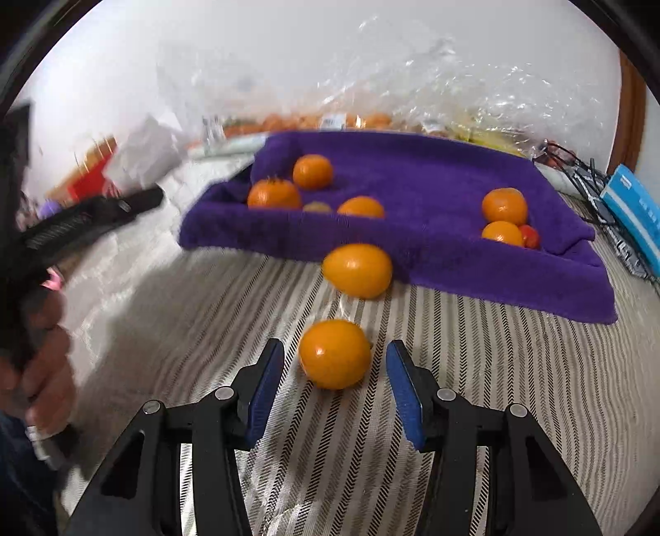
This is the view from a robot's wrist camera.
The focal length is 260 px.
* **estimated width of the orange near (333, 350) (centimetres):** 3
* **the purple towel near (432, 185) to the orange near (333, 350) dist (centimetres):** 21
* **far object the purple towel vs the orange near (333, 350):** purple towel
